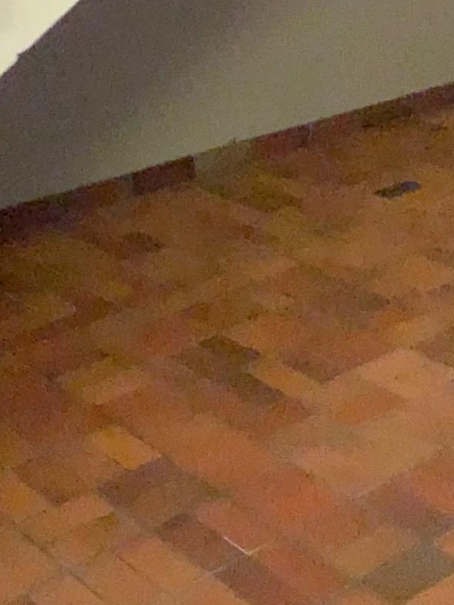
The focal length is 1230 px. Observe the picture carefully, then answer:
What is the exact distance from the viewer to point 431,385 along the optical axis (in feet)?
10.3

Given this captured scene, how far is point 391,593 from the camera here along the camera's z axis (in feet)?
7.97

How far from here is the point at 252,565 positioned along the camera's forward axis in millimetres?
2518

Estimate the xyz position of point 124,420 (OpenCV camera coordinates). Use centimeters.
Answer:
(-25, 29, 304)

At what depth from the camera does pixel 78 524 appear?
2.66 meters

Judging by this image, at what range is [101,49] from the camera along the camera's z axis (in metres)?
4.29

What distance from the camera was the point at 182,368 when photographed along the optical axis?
3272mm

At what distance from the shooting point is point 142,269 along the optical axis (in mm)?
3861

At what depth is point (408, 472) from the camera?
280 cm

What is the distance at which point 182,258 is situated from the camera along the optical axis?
3.94m
